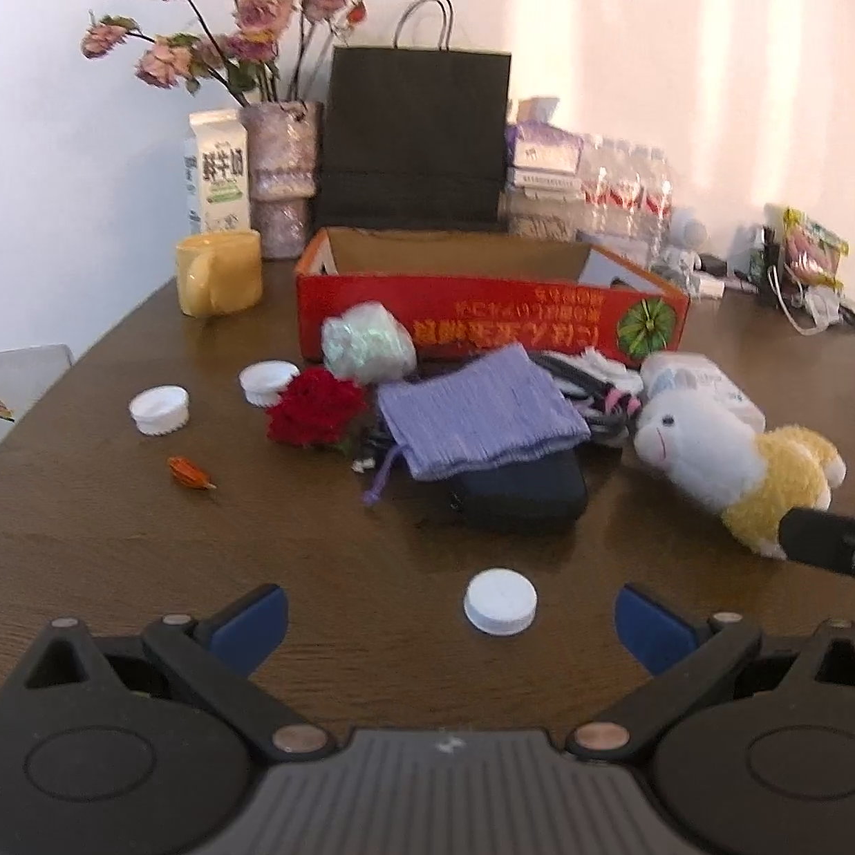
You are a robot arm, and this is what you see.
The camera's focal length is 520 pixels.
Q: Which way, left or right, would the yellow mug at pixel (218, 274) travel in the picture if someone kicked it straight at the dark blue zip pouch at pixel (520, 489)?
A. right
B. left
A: A. right
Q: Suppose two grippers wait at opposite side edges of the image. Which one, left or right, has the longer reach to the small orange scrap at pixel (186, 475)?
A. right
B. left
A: A. right
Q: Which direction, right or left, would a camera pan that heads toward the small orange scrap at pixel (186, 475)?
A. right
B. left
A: B. left
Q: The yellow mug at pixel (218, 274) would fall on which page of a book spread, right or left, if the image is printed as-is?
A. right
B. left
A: B. left
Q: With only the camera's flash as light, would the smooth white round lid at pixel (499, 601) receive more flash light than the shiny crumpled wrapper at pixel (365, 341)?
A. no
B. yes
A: B. yes
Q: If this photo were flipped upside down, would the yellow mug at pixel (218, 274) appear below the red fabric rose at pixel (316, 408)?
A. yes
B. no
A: A. yes
